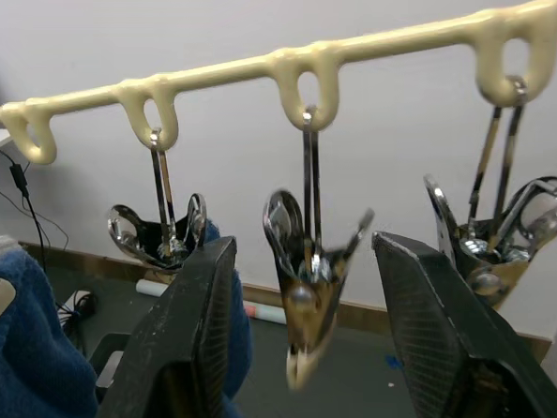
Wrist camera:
viewer distance to point (11, 108) ... 15.3 cm
point (228, 242) camera range ... 9.7 cm
point (31, 152) observed depth ... 16.6 cm
point (397, 261) camera distance ... 9.1 cm
